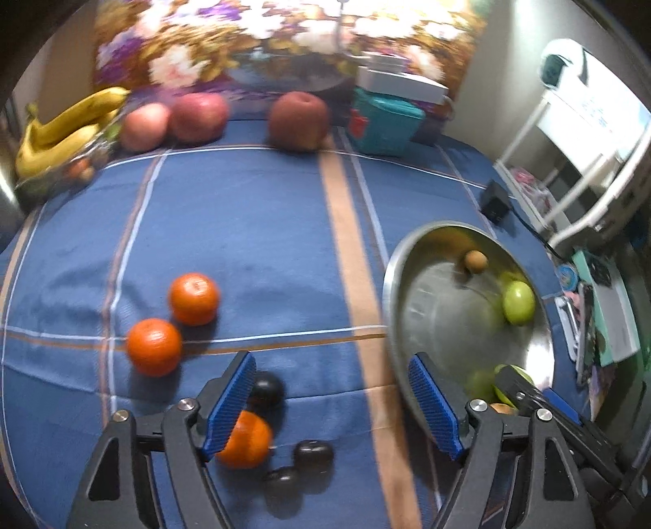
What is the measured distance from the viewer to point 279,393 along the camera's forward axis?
0.139m

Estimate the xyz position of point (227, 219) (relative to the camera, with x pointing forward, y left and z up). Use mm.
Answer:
(206, 92, 60)

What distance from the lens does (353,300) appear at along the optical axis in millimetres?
200

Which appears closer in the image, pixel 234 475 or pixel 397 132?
pixel 234 475

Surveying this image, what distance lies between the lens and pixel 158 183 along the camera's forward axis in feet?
0.680

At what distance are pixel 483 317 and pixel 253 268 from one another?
23.5cm

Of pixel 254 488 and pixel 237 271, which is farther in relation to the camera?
pixel 237 271

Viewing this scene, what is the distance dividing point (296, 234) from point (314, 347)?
99 millimetres

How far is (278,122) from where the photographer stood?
9.24 inches

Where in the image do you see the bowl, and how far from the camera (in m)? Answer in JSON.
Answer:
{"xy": [396, 277], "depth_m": 0.181}

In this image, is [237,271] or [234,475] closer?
[234,475]

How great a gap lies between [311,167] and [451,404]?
26.7 centimetres

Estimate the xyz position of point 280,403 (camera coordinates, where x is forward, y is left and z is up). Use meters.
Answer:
(0.141, 0.031, -0.072)

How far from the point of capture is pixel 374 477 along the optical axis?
14.1 cm

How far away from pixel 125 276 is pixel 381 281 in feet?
0.736

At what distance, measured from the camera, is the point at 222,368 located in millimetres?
153

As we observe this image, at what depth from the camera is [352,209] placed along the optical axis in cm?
24.6

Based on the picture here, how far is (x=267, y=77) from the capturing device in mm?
247
